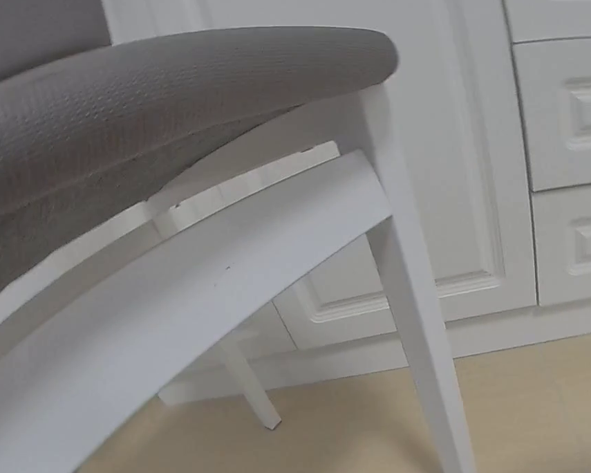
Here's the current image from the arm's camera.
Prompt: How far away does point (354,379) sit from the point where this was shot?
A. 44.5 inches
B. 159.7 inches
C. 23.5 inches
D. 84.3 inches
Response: C

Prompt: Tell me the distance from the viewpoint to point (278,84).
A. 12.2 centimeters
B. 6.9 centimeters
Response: A

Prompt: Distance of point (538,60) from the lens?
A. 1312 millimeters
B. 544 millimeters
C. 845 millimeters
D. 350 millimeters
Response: D

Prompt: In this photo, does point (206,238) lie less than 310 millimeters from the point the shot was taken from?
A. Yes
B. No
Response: A

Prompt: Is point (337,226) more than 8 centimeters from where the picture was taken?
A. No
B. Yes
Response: B

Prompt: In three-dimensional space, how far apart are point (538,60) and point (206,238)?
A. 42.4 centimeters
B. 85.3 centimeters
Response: A

